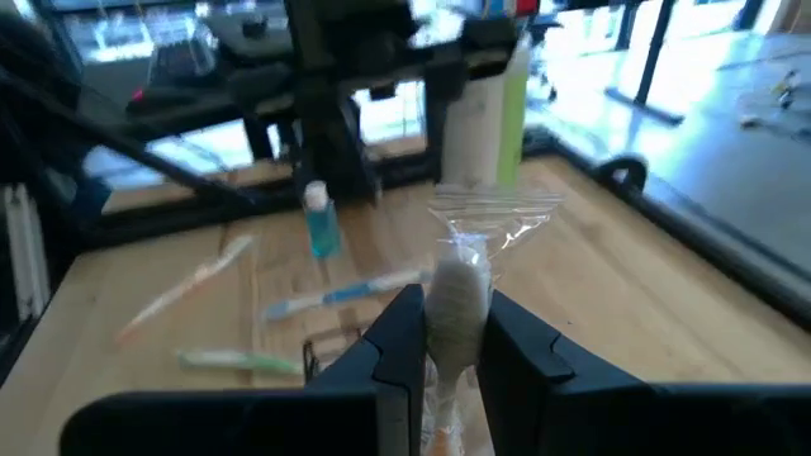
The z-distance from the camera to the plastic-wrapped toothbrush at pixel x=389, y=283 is 46 centimetres.
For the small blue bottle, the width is 4 centimetres.
